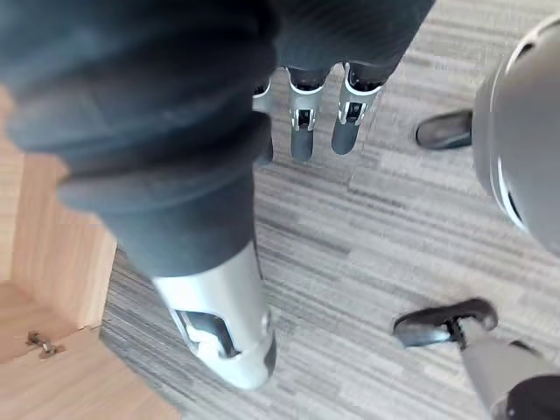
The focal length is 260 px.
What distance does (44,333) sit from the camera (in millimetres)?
727

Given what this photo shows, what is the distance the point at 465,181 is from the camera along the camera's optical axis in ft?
1.665

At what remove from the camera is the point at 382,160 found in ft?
1.807

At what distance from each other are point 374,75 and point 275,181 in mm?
521

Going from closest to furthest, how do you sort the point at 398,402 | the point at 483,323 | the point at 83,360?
1. the point at 483,323
2. the point at 398,402
3. the point at 83,360

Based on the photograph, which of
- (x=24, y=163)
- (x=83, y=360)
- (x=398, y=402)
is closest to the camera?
(x=398, y=402)

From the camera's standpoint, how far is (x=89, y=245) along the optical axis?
76.1 centimetres

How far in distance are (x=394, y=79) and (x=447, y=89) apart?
3.92 inches

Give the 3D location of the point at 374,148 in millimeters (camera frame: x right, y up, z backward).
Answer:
(213, 148, -554)

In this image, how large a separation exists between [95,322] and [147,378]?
24.1cm

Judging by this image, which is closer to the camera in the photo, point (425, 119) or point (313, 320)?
point (425, 119)

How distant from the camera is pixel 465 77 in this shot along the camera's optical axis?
0.493 metres

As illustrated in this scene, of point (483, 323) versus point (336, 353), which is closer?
point (483, 323)

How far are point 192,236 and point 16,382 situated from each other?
860 millimetres

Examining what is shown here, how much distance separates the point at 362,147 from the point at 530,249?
36.0cm

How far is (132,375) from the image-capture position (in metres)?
0.745

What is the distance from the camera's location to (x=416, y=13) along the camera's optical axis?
6.9cm

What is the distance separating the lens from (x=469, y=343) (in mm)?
417

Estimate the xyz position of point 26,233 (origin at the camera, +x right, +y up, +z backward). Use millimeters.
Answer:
(-774, -45, -834)

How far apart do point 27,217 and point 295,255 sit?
2.781ft

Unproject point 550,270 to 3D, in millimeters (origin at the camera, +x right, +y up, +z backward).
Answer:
(507, -94, -473)

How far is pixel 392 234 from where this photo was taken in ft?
1.824

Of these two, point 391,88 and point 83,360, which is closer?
point 391,88
